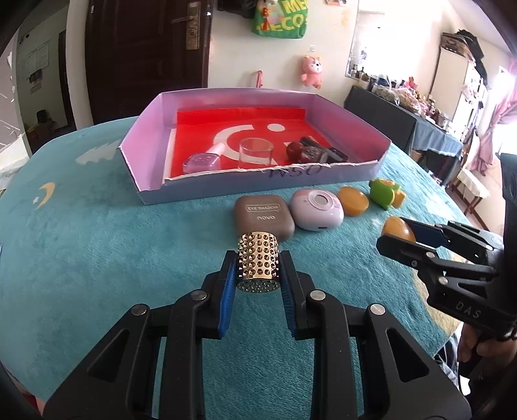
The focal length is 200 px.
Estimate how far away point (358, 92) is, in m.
1.195
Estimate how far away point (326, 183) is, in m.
0.234
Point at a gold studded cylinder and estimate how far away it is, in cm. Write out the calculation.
Position in the image: (257, 276)
Opposite edges: (238, 262), (278, 262)
Size in the image = 278 − 238 = 40 px
Actual size ≈ 2.2 cm
Depth = focal length × actual size / size in the image = 200 × 2.2 / 40 = 11.0 cm
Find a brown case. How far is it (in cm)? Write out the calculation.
Position in the image: (255, 213)
Opposite edges: (234, 218), (292, 218)
Size in the image = 292 − 234 = 58 px
Actual size ≈ 4.8 cm
Depth = focal length × actual size / size in the image = 200 × 4.8 / 58 = 16.6 cm
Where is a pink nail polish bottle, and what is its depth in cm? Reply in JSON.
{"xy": [209, 161], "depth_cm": 20.3}
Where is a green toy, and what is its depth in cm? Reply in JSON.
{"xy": [386, 193], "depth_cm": 19.7}
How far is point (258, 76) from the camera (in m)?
1.064
